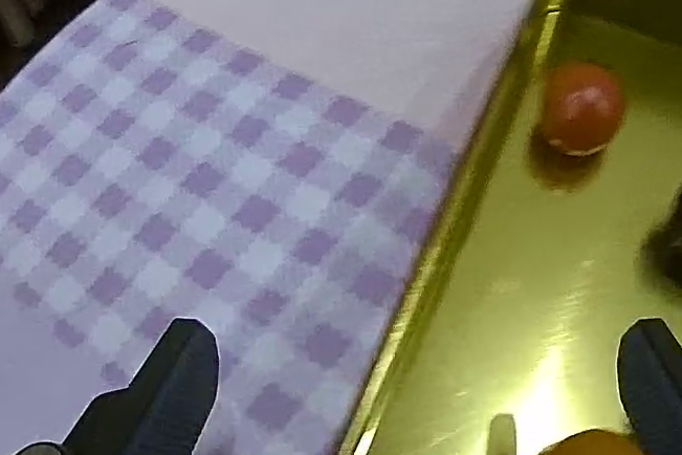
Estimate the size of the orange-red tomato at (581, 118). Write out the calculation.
Physical span ~ 3.3 cm
Edge pixels: (576, 156), (589, 64)
Span in pixels = sqrt((589 - 576)**2 + (156 - 64)**2) = 93 px
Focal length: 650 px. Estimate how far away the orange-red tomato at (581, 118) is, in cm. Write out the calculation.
Depth = focal length * physical span / span in pixels = 650 * 3.3 / 93 = 23.1 cm
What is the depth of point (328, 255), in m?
0.213
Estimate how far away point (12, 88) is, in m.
0.248
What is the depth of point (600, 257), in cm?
21.4
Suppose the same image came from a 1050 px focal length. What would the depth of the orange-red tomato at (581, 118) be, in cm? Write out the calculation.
Depth = focal length * physical span / span in pixels = 1050 * 3.3 / 93 = 37.3 cm
